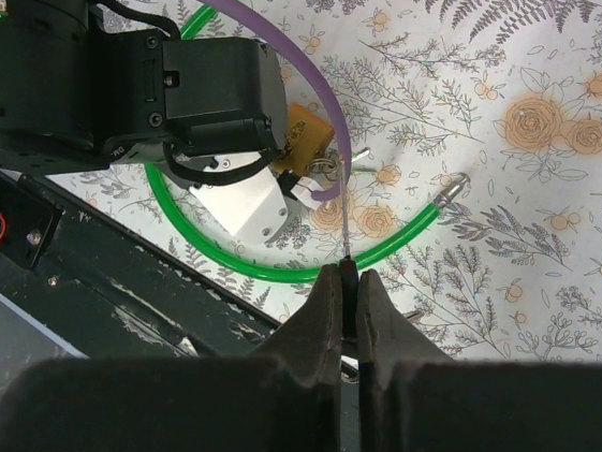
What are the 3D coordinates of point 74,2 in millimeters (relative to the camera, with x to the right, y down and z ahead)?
(-92, -92, 200)

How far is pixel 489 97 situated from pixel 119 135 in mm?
267

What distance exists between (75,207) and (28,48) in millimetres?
338

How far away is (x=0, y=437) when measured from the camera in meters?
0.034

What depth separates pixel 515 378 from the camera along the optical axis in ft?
0.105

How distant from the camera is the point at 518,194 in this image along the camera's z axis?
334mm

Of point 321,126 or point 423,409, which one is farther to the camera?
point 321,126

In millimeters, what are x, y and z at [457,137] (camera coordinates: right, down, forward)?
(124, -69, 354)

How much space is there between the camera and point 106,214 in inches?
18.96

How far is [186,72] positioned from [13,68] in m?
0.068

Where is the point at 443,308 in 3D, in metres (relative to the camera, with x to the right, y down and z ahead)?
(0.111, 0.064, 0.351)

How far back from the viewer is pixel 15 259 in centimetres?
51.4

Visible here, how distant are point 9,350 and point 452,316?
1.487 feet

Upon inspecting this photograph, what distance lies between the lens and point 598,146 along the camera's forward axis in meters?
0.314

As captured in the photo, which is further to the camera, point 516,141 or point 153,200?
point 153,200

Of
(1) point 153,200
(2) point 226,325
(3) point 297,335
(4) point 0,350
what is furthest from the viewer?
(4) point 0,350

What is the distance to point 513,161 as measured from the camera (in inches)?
13.25

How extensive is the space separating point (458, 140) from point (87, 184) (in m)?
0.366

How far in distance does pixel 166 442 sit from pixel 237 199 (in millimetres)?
315

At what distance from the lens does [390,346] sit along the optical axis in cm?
8.3

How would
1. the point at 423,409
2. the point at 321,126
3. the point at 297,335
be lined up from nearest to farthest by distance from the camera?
the point at 423,409 → the point at 297,335 → the point at 321,126

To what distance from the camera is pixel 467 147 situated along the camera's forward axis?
35.0 centimetres

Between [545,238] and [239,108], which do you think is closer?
[239,108]
